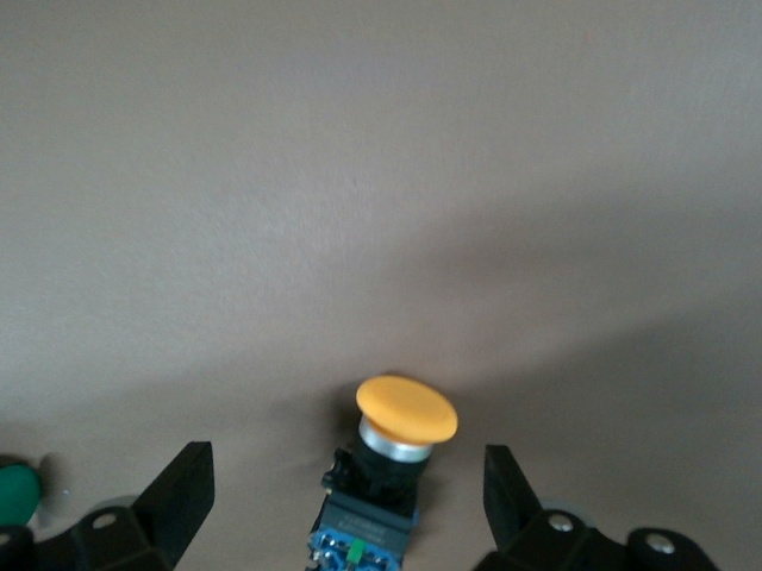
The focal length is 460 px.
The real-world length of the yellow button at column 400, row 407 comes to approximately 39 millimetres.
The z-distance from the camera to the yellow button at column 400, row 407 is 166 millimetres.
